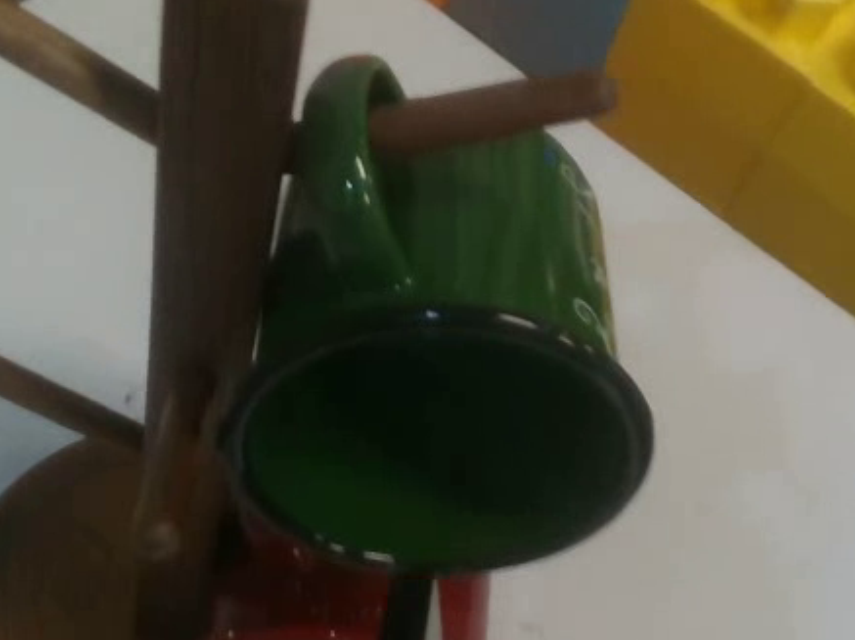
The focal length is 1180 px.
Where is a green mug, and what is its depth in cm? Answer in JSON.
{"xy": [439, 415], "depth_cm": 29.1}
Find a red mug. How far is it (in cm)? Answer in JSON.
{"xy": [296, 611], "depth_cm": 31.6}
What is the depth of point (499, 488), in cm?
27.7
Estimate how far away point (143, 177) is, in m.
0.540
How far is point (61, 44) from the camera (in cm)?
21.0
